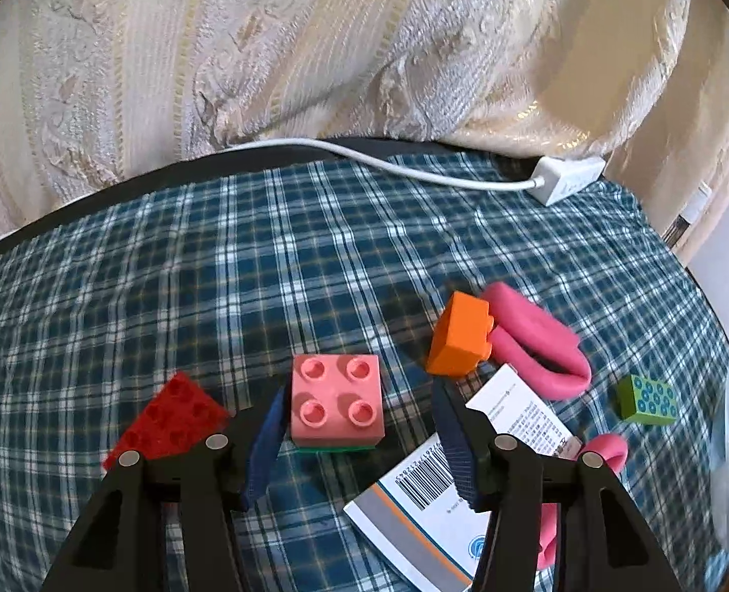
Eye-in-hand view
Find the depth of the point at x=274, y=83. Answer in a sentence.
Measured from the camera, the point at x=274, y=83 is 206 millimetres away.
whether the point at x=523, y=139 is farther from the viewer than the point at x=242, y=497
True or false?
true
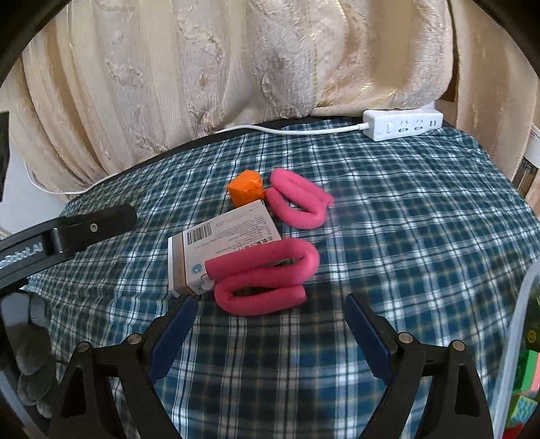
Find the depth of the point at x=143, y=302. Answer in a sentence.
Measured from the camera, the point at x=143, y=302 is 170 millimetres away.
